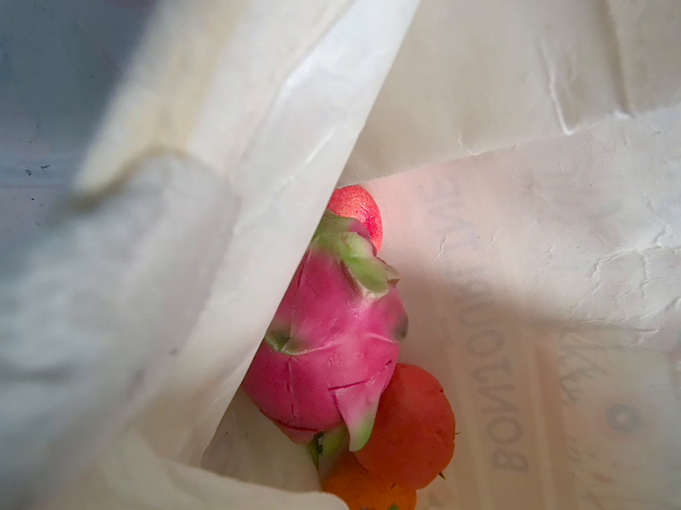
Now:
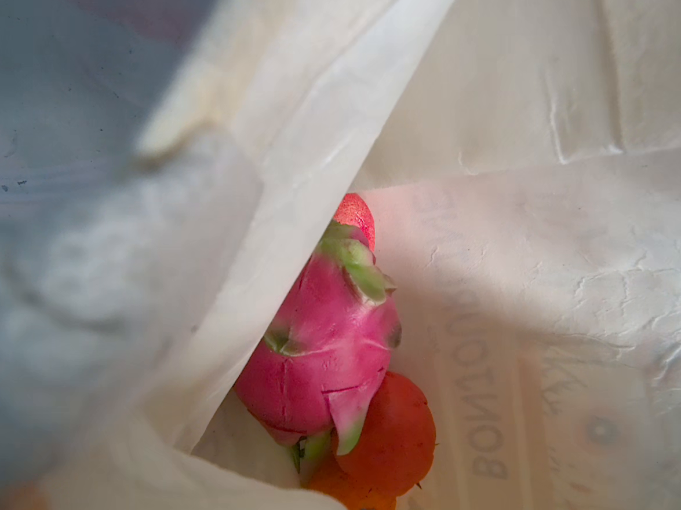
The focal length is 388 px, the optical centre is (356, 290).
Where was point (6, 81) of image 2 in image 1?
[31, 69]
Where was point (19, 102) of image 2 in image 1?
[44, 88]
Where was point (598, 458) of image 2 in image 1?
[625, 442]
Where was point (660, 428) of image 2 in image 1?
out of view
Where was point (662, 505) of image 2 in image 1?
out of view
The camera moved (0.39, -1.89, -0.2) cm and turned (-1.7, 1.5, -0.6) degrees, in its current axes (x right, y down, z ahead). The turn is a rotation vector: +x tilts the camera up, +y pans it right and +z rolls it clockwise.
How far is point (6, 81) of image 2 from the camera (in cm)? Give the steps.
Same point in image 1: (31, 69)
Lens distortion: small, but non-square pixels can throw off triangulation
Depth by eye: about 22.2 cm
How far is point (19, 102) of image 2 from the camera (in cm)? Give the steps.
Same point in image 1: (44, 88)
Lens distortion: small, but non-square pixels can throw off triangulation
Depth by eye: about 22.6 cm
